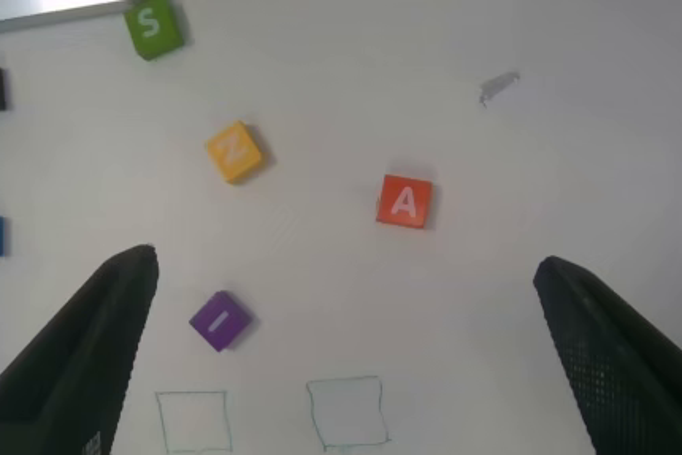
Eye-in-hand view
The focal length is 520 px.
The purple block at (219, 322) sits 34 centimeters from the camera.
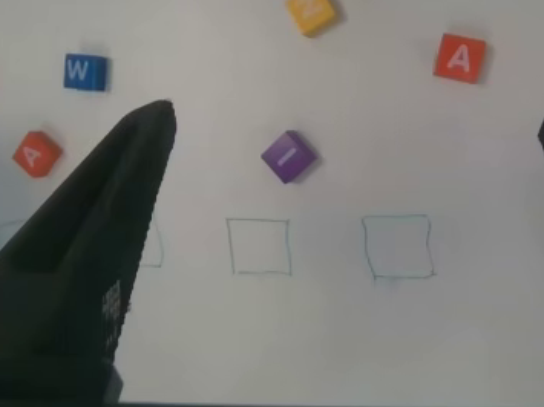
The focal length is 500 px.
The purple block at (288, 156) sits 38 centimeters from the camera.
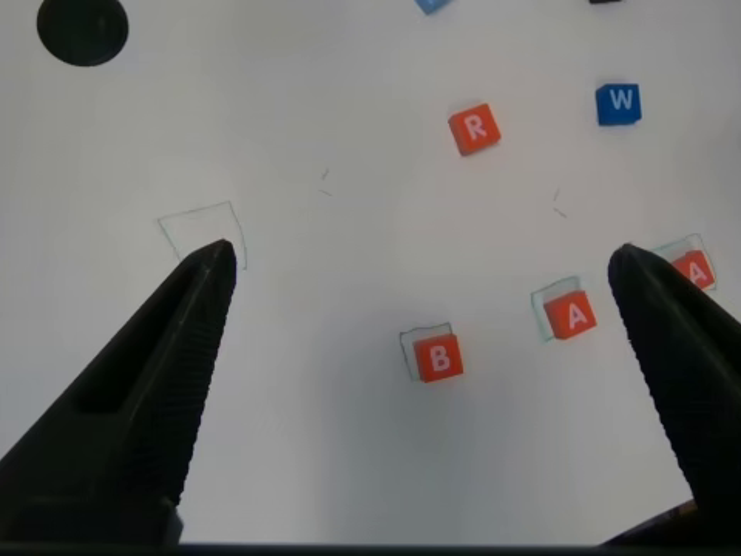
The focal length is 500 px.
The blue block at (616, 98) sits 40 centimeters from the camera.
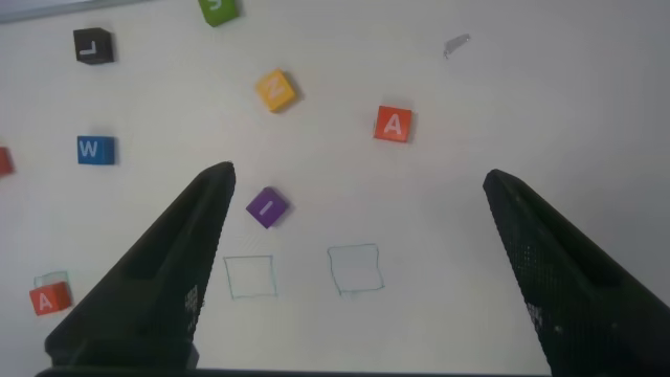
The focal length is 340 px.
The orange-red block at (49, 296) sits 37 centimeters from the camera.
